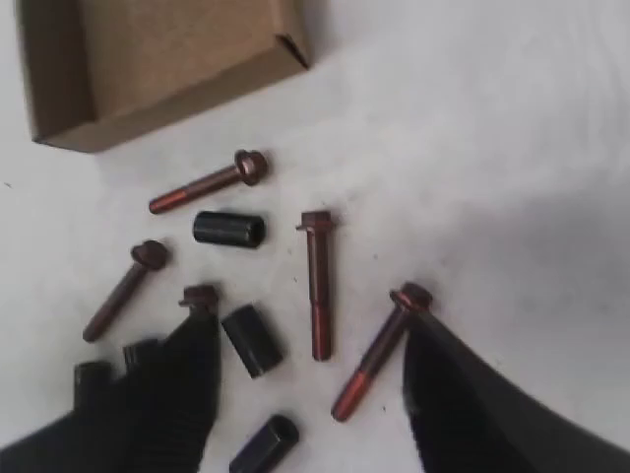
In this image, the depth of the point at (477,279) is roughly 21.4 centimeters.
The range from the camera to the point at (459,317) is 21.5 centimeters.
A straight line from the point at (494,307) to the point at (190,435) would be 15.4 centimeters long.
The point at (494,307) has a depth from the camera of 21.1 centimeters.
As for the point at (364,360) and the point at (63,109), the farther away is the point at (63,109).
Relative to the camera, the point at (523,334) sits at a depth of 20.6 centimeters.
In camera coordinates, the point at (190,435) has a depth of 9.5 centimeters.
